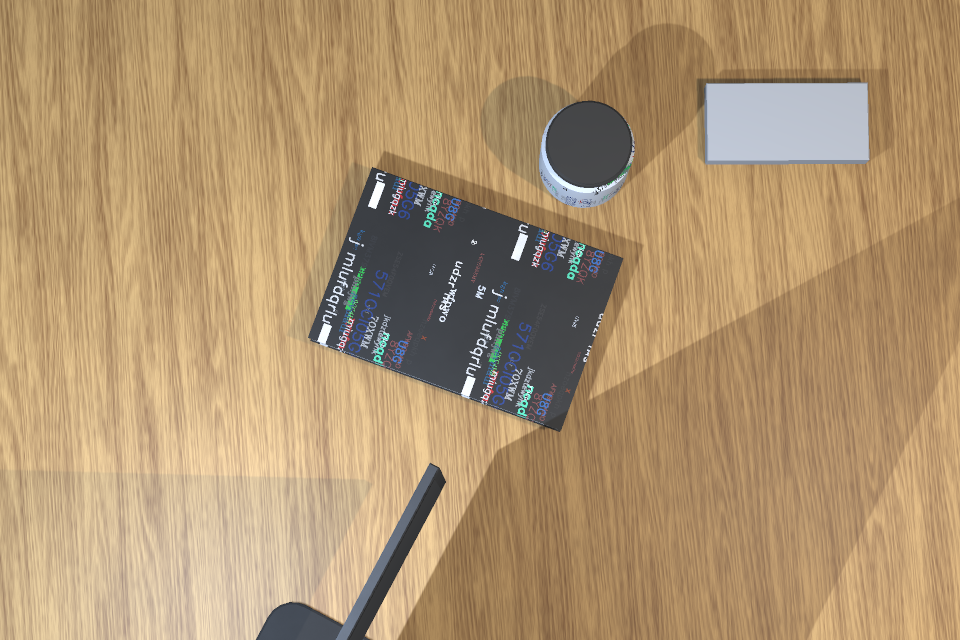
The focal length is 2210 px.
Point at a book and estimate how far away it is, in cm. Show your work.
Location: (465, 299)
Edges: (339, 253), (591, 345)
Size in pixels = √((591 − 339)² + (345 − 253)²) = 268 px
True size ≈ 24.6 cm
Distance = focal length × true size / size in pixels = 2210 × 24.6 / 268 = 202.9 cm
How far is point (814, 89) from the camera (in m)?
2.06
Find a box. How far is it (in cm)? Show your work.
Location: (786, 123)
Edges: (705, 124), (868, 124)
Size in pixels = 868 − 705 = 163 px
True size ≈ 15.2 cm
Distance = focal length × true size / size in pixels = 2210 × 15.2 / 163 = 206.1 cm
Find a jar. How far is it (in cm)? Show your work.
Location: (586, 154)
Edges: (542, 139), (629, 168)
Size in pixels = √((629 − 542)² + (168 − 139)²) = 92 px
True size ≈ 8.2 cm
Distance = focal length × true size / size in pixels = 2210 × 8.2 / 92 = 197.0 cm
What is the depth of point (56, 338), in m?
2.06
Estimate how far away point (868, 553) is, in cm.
203.5
